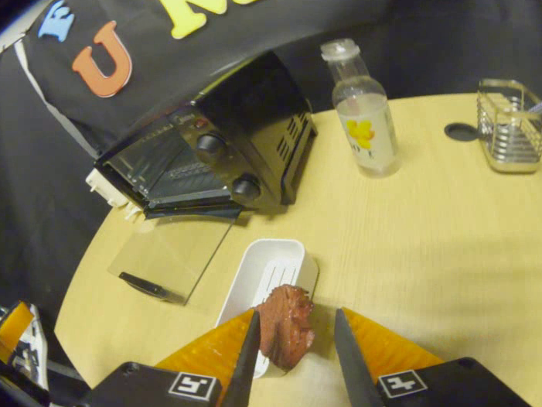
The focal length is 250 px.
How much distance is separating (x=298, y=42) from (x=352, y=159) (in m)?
0.384

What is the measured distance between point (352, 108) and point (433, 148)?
149 millimetres

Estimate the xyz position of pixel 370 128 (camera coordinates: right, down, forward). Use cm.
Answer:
(10.5, -9.3, 23.9)

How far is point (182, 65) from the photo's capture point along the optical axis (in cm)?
57.3

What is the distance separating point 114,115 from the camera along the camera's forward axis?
0.794m

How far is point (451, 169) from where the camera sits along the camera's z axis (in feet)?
0.805

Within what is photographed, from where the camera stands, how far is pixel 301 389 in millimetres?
156

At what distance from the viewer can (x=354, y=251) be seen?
0.781 feet

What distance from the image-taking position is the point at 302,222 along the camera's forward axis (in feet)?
0.988

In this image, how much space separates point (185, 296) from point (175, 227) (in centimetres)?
18.2

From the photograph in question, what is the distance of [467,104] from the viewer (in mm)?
307

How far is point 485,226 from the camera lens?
0.582 ft

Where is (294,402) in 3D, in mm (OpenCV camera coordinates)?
(15, 195, 148)

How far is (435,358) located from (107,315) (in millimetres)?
538

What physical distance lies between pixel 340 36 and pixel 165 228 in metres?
0.600

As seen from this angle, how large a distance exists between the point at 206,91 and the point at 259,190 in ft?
0.461

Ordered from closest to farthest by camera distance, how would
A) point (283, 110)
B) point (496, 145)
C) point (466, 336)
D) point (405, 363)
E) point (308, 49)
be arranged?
point (405, 363)
point (466, 336)
point (496, 145)
point (283, 110)
point (308, 49)

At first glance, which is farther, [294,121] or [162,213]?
[162,213]

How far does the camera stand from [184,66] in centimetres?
57.8

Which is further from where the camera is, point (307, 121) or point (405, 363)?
point (307, 121)

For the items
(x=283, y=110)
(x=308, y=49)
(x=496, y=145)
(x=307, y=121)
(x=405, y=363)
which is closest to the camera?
(x=405, y=363)

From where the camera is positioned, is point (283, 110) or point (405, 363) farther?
point (283, 110)

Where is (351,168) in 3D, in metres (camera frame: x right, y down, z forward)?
(0.111, -0.057, 0.330)
